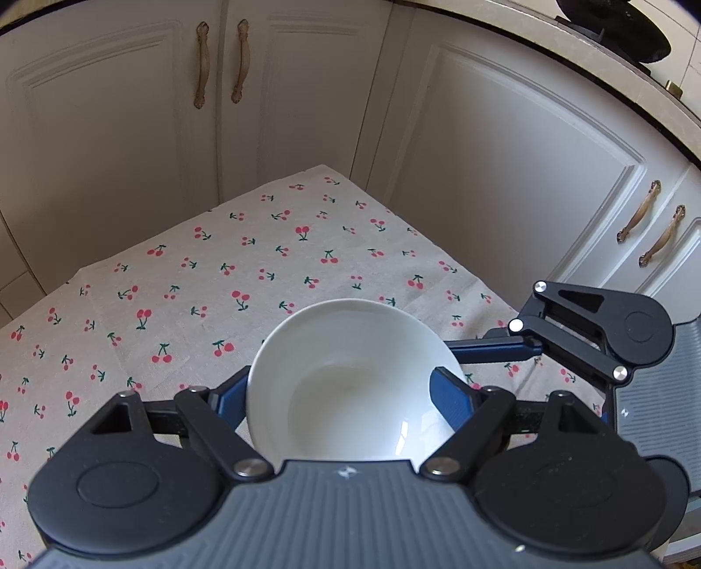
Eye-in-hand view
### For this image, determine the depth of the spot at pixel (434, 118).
Looks like 585 millimetres.

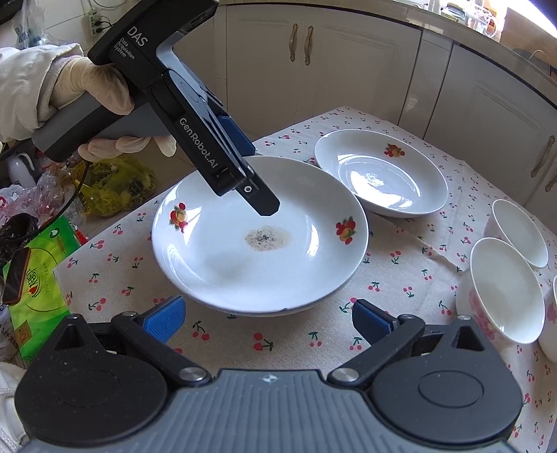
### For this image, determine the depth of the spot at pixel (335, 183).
Looks like 215 millimetres.

